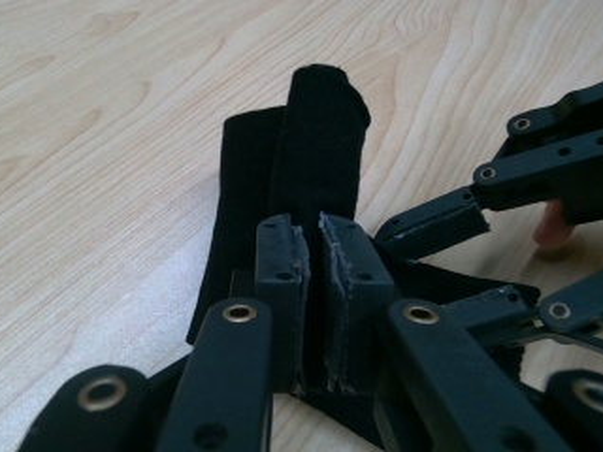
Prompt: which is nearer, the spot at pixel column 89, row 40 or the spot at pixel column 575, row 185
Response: the spot at pixel column 575, row 185

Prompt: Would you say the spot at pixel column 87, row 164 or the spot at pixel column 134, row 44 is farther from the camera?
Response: the spot at pixel column 134, row 44

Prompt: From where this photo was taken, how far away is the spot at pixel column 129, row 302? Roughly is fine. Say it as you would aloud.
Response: fifteen centimetres

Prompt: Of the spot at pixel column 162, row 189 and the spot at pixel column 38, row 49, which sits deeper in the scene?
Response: the spot at pixel column 38, row 49

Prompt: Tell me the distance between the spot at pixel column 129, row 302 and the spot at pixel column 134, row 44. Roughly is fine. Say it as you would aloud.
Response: seventeen centimetres

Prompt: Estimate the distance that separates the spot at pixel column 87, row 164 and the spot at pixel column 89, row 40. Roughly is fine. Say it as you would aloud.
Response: eleven centimetres

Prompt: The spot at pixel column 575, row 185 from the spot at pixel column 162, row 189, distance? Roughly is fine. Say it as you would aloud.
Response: sixteen centimetres

